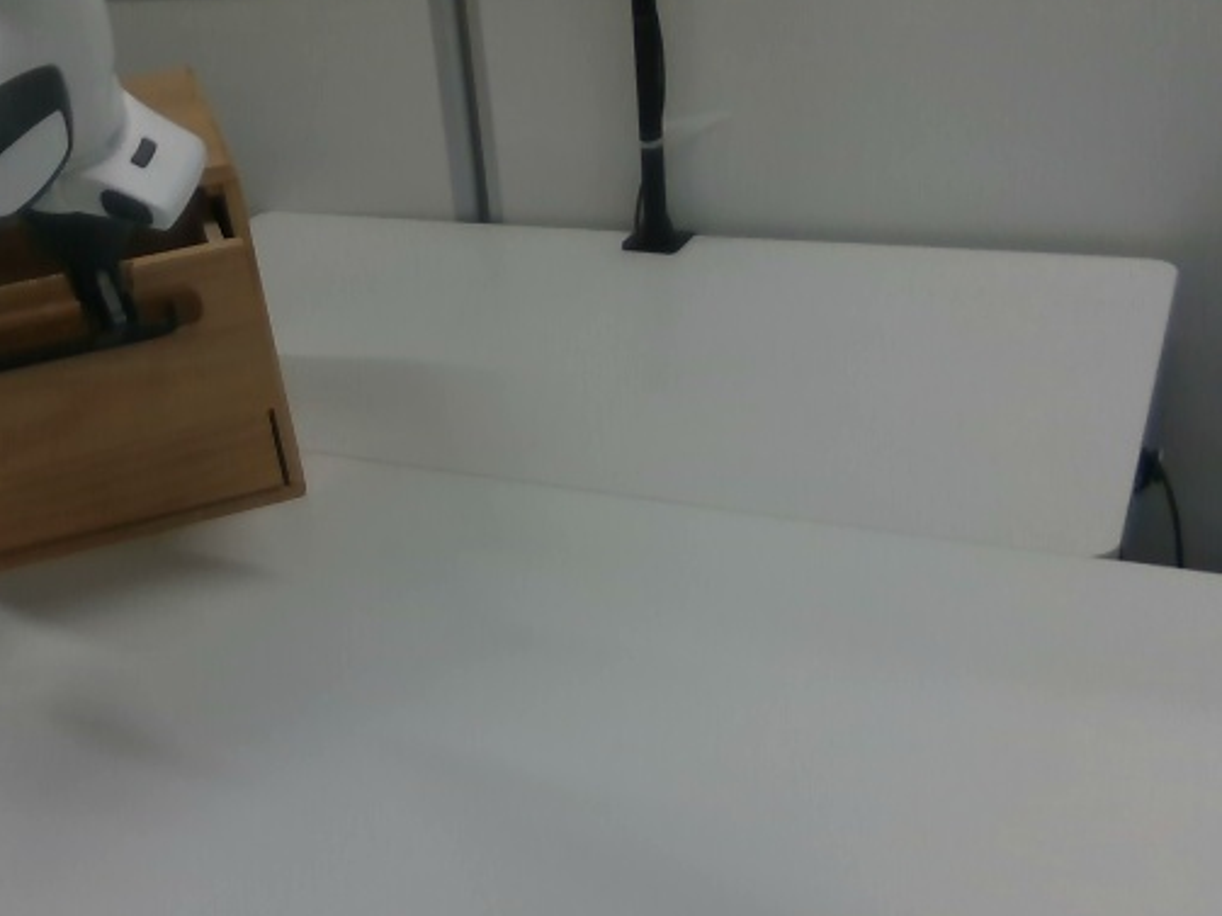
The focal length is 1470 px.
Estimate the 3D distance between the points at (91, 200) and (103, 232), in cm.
5.1
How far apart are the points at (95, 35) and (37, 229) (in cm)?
16.0
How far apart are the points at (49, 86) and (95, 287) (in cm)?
20.0
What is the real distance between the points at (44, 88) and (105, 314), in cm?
22.4
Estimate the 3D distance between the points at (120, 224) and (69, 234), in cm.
3.5
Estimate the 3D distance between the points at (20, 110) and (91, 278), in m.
0.20
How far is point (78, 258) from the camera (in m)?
0.96
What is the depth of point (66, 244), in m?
0.95
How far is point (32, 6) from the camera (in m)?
0.78
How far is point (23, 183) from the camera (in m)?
0.81
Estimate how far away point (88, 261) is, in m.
0.97
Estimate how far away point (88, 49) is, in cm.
82.2
